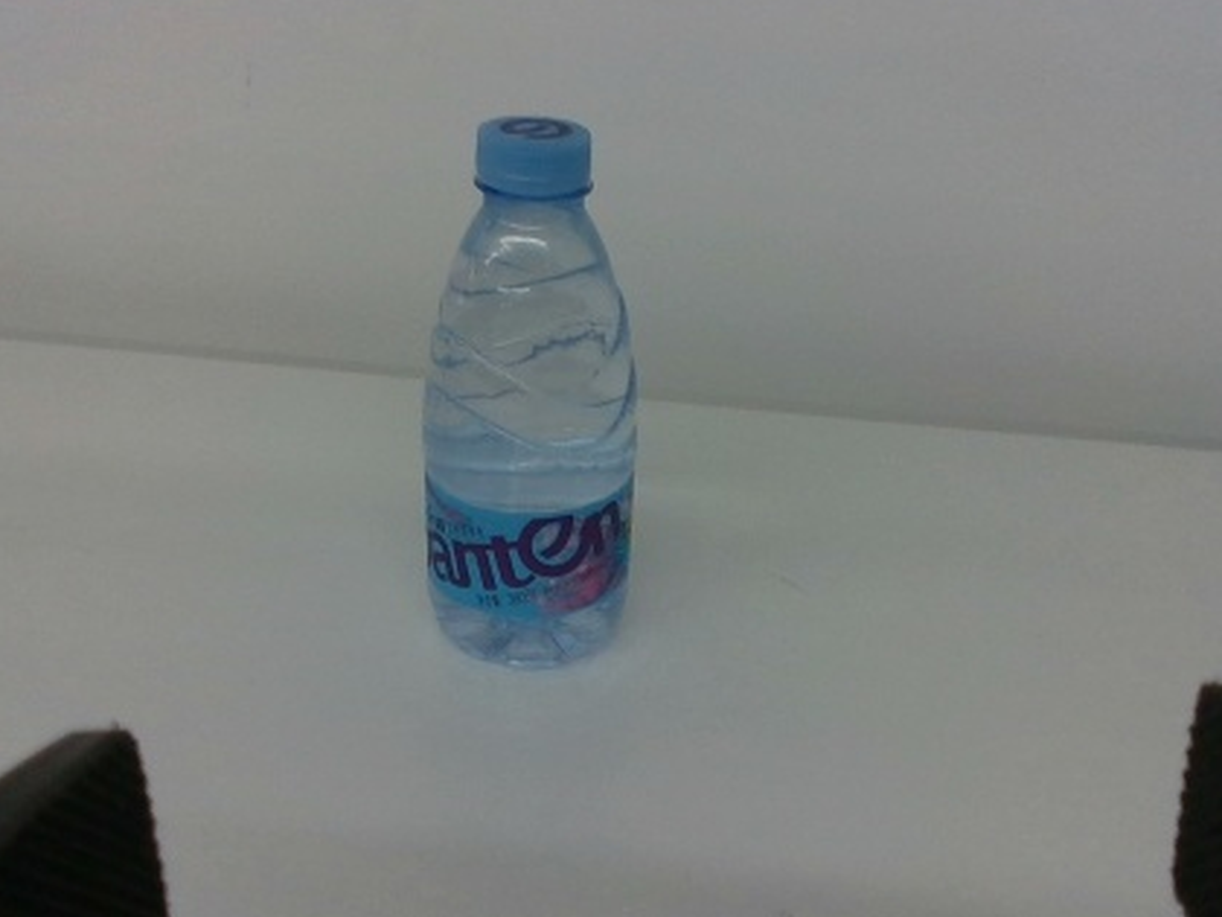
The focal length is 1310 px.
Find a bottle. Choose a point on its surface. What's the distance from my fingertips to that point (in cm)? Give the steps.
Where the fingertips would meet: pixel (683, 844), depth ≈ 11.9 cm
Bottle: pixel (528, 400), depth ≈ 35.9 cm
Ahead = object depth − fingertip depth = 35.9 − 11.9 = 24.0 cm
Right of the fingertips ≈ -2.7 cm
Down from the fingertips ≈ -5.7 cm
Straight-line distance = √(ahead² + right² + down²) = √(24.0² + (-2.7)² + (-5.7)²) = 24.8 cm
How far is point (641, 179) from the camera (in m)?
0.589
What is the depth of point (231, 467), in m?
0.515
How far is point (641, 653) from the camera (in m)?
0.424
